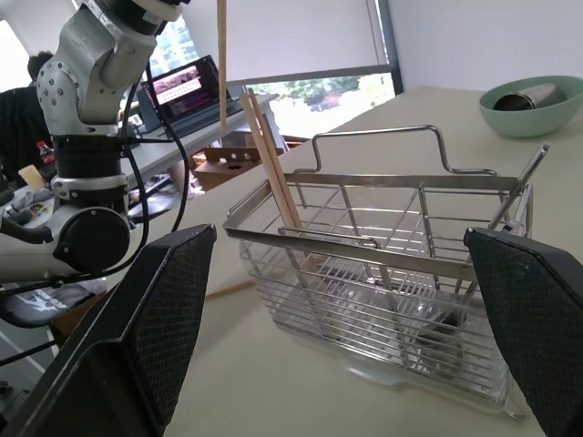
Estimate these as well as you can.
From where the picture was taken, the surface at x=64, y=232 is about 32.0 centimetres away.
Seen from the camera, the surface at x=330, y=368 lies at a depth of 30.6 centimetres.
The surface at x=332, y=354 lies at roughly 31.7 centimetres from the camera.
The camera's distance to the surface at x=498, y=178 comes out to 22.8 centimetres.
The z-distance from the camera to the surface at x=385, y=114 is 77.7 centimetres.
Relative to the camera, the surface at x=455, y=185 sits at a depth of 24.8 centimetres.
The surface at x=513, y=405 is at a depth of 23.6 centimetres.
